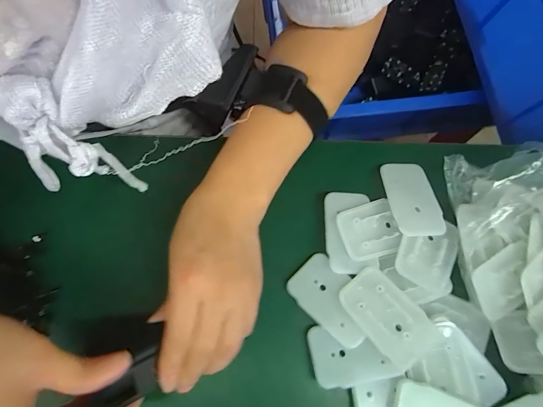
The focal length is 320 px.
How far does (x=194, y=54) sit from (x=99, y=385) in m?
0.196

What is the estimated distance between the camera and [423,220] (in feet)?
0.933

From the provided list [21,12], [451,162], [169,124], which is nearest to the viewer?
[21,12]

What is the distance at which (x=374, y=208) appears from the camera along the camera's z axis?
0.288 metres

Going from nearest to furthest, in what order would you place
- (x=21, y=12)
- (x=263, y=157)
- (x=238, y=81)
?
(x=21, y=12) < (x=263, y=157) < (x=238, y=81)

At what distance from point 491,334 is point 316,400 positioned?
0.461 feet

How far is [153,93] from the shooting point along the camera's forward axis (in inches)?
6.93

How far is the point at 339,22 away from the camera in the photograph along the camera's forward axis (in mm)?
238

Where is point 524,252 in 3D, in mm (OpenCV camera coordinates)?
(194, 38, 275)

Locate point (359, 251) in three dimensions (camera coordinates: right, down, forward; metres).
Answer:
(0.070, 0.039, 0.271)

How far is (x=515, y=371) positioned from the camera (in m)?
0.252

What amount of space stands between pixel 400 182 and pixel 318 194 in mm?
72

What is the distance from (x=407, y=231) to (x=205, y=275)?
0.174 m

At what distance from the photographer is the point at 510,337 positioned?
26.1cm

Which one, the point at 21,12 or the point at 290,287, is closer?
the point at 21,12

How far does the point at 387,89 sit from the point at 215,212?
0.487 metres

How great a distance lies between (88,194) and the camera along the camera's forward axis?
0.946 ft

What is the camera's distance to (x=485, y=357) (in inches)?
10.09

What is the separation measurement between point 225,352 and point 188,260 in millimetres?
65

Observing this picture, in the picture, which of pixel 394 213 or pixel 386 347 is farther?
pixel 394 213

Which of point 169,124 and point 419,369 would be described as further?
point 169,124

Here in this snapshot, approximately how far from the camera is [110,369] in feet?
0.621

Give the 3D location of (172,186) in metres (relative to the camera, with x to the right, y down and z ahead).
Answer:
(-0.099, -0.017, 0.312)
